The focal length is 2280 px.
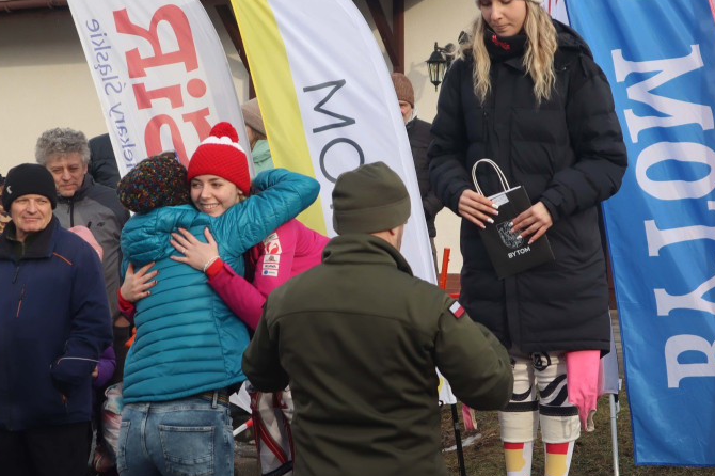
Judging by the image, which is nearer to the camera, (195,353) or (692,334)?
(195,353)

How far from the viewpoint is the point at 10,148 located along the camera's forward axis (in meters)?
27.0

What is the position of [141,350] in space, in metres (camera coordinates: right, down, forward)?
(-0.74, 0.39, 7.86)

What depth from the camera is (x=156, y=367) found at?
25.2 feet

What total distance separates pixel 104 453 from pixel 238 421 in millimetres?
5201

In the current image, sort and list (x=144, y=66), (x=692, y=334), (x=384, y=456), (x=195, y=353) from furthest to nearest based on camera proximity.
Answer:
(x=144, y=66), (x=692, y=334), (x=195, y=353), (x=384, y=456)

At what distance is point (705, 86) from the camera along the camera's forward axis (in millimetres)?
9475

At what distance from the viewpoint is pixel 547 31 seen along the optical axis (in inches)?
310

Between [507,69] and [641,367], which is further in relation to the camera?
[641,367]

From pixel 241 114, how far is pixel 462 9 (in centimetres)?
1165

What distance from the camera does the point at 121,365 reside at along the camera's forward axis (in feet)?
39.5

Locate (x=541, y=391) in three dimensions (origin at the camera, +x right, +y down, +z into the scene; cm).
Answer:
(64, 53, 787)

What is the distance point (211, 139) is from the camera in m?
8.37

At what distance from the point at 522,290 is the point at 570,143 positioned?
58cm

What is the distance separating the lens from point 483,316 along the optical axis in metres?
7.98

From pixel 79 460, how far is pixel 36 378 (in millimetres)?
468

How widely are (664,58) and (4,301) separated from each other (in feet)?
10.5

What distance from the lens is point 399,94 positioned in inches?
517

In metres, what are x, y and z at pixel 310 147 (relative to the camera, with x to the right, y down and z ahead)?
(-0.23, -0.43, 10.85)

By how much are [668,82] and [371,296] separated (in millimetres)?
3698

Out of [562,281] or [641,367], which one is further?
[641,367]

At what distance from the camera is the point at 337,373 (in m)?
6.19

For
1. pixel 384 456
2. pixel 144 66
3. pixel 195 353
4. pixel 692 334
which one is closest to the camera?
pixel 384 456
